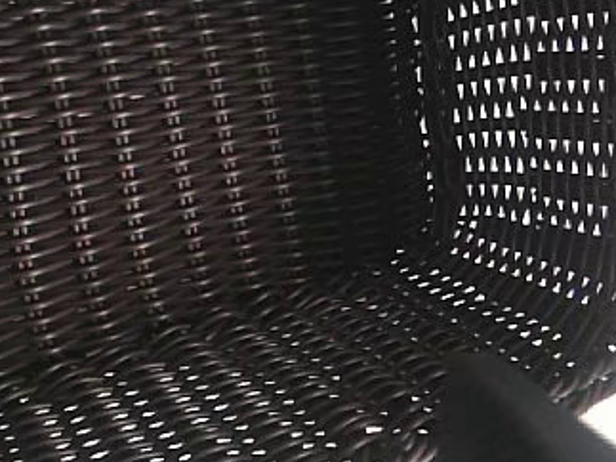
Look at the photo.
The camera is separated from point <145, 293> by 32.4 centimeters.
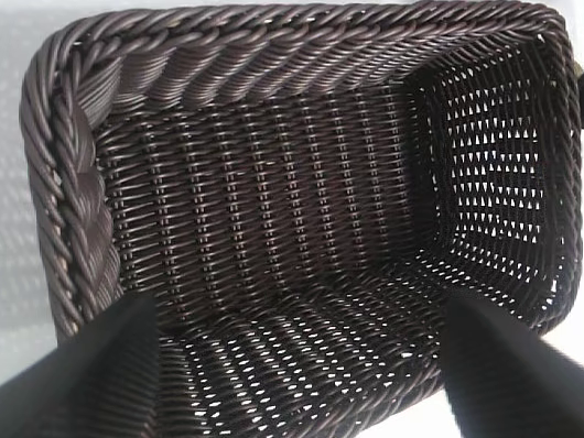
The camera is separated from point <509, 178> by 33.2 centimeters.
